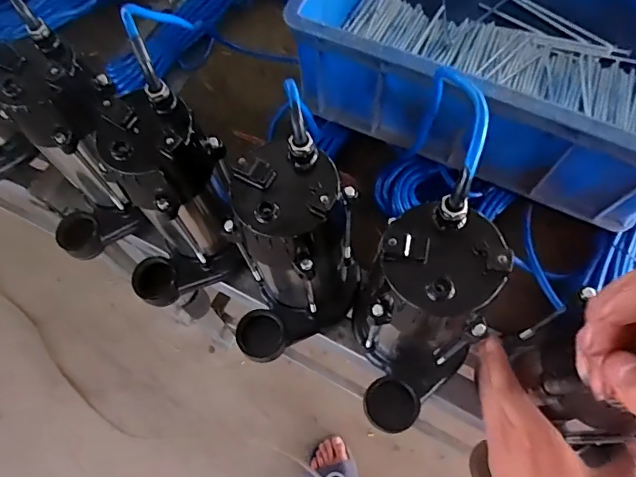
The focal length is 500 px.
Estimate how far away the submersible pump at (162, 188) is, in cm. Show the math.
Opposite edges: (141, 90), (193, 290)
Physical span ≈ 21.3 cm
Span in the image = sqrt((193 - 141)^2 + (290 - 90)^2) = 207 px
Depth = focal length * physical span / span in the image = 500 * 21.3 / 207 = 51.4 cm
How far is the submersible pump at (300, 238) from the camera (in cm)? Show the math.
Opposite edges: (287, 78), (293, 344)
Physical span ≈ 24.4 cm
Span in the image = sqrt((293 - 287)^2 + (344 - 78)^2) = 266 px
Depth = focal length * physical span / span in the image = 500 * 24.4 / 266 = 45.9 cm
